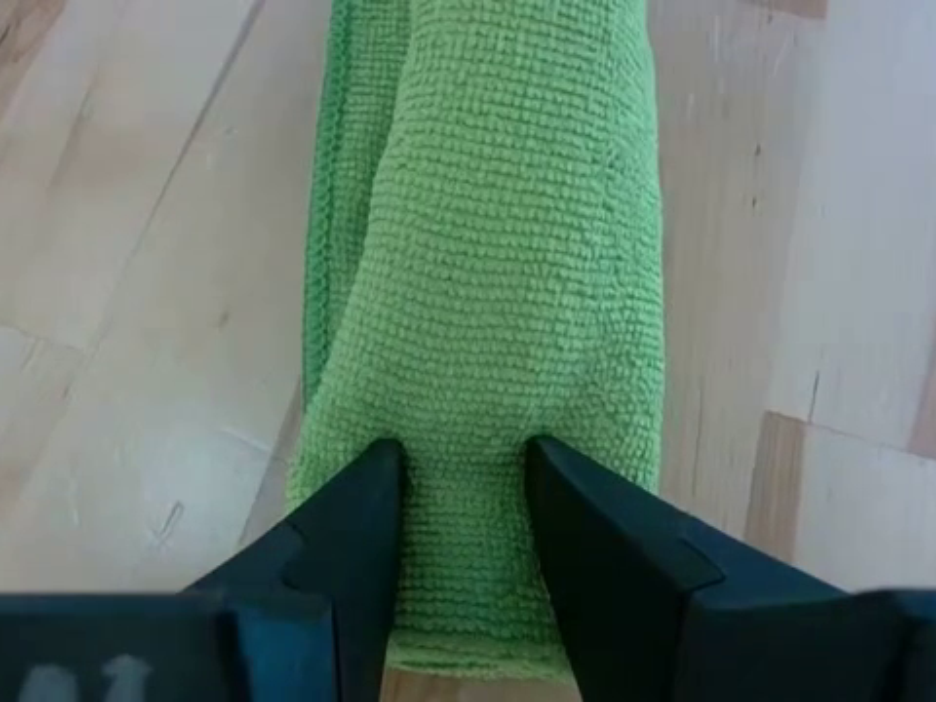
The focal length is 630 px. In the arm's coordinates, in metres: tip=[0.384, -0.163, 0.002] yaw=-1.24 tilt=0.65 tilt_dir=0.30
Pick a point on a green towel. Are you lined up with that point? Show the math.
Green towel: at (482, 324)
Going straight down, the gripper lands at: (457, 467)
Offset right in the picture ≈ 0.003 m
Offset up in the picture ≈ 0.021 m
Picture right, in the arm's axes = (cos(yaw), sin(yaw)) = (cos(-1.24), sin(-1.24)) = (0.325, -0.946)
Picture up, in the arm's axes = (-sin(yaw), cos(yaw)) = (0.946, 0.325)
Move = offset right × picture right + offset up × picture up = 0.003 × (0.325, -0.946) + 0.021 × (0.946, 0.325) = (0.021, 0.004) m
New position = tip + move = (0.384, -0.163) + (0.021, 0.004) = (0.405, -0.159) m
Length of the move = √(0.021² + 0.004²) = 0.021 m
Lined up (within 0.02 m)? 0.021 ≥ 0.02, so no
